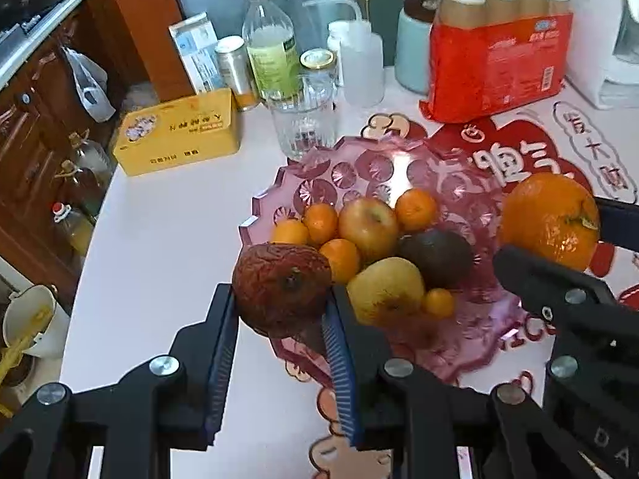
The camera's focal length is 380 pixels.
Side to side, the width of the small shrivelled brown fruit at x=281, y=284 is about 0.03 m.
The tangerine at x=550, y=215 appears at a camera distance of 0.11 m.
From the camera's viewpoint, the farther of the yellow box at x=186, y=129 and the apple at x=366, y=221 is the yellow box.
